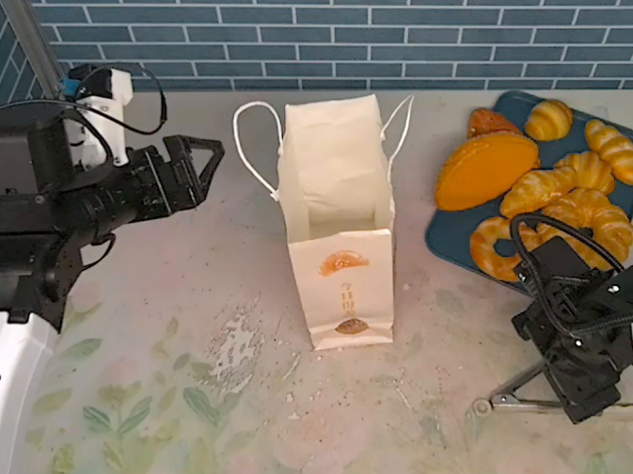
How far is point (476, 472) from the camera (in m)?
0.835
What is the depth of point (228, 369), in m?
0.918
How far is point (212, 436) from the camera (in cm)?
86.2
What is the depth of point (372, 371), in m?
0.918
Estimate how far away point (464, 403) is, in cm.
88.8
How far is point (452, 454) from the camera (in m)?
0.849
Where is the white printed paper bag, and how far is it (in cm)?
(337, 166), 96.1 cm
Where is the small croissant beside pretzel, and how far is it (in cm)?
(587, 168), 107.9 cm
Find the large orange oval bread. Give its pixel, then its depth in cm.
(479, 169), 104.9 cm
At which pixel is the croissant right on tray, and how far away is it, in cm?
(620, 154), 111.7 cm
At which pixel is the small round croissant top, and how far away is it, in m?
(549, 119), 1.157 m
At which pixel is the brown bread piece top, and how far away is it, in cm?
(480, 120), 116.7 cm
